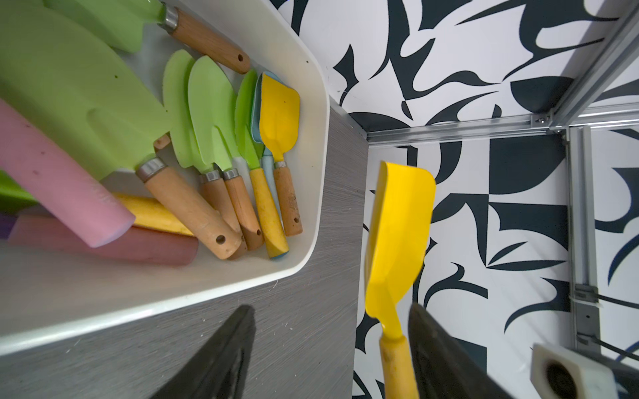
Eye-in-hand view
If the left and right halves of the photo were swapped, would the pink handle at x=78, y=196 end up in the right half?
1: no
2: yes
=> 2
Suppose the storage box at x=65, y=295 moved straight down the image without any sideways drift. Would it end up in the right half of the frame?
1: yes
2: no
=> 2
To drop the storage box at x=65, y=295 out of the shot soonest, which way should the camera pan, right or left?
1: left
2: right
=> 2
